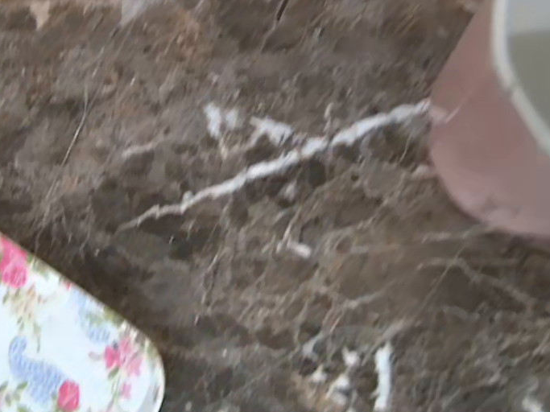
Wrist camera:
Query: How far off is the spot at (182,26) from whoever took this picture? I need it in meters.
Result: Close to 0.277 meters.
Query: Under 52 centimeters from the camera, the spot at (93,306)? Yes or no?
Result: Yes
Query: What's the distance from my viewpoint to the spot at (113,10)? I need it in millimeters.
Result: 279 millimeters or so.
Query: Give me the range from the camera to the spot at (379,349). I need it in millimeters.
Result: 252 millimeters or so.
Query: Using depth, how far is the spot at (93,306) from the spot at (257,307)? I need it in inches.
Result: roughly 3.0 inches
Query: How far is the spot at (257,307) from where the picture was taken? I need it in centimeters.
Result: 25.5 centimeters or so.
